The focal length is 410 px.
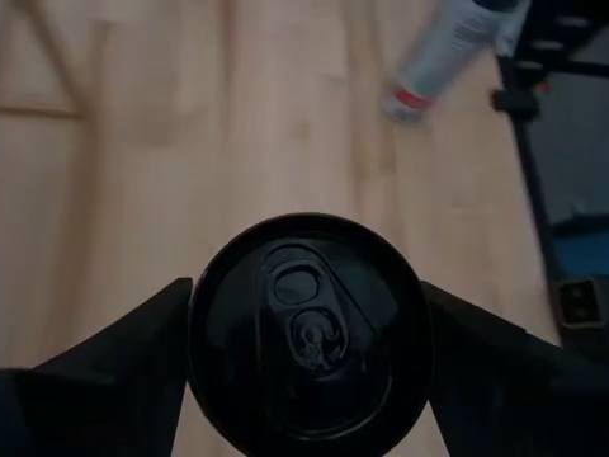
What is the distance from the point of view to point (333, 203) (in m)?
0.414

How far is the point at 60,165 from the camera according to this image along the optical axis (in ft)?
1.196

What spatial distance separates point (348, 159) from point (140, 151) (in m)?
0.210

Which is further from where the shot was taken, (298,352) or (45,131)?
(45,131)

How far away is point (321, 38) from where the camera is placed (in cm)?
48.1

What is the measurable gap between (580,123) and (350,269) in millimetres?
1974

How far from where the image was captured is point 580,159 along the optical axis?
1.633m

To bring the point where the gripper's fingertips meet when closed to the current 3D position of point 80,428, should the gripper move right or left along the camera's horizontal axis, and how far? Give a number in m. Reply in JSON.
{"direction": "left", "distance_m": 0.029}

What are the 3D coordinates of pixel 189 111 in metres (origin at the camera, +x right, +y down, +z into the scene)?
(-0.118, -0.120, 0.413)

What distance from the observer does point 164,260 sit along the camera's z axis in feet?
1.174

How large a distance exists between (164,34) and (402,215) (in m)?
0.320

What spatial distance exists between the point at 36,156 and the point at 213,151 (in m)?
0.165

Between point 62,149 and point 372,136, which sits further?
point 372,136

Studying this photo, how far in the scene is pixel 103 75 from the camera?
0.405 metres

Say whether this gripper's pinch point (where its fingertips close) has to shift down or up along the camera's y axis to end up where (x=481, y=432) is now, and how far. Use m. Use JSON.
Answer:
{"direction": "down", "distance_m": 0.017}

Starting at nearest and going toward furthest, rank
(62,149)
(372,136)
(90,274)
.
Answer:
(90,274), (62,149), (372,136)

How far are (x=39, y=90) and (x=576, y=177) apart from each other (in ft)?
5.757

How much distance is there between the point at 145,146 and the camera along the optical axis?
1.279 feet

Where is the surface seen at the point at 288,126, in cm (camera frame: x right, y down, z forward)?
(-1.8, -10.7, 43.2)

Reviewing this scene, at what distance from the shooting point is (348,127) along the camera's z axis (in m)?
0.448

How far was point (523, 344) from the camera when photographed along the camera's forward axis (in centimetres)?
7.3

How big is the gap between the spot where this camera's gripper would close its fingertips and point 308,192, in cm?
30.8

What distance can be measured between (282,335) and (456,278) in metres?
0.363

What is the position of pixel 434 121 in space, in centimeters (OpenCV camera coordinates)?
(14.5, -12.1, 47.6)

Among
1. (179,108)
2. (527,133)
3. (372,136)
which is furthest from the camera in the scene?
(527,133)

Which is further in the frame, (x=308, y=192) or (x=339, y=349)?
(x=308, y=192)

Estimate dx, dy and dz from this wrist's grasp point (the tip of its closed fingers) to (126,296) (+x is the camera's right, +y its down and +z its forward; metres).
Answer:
(-0.155, 0.038, 0.231)
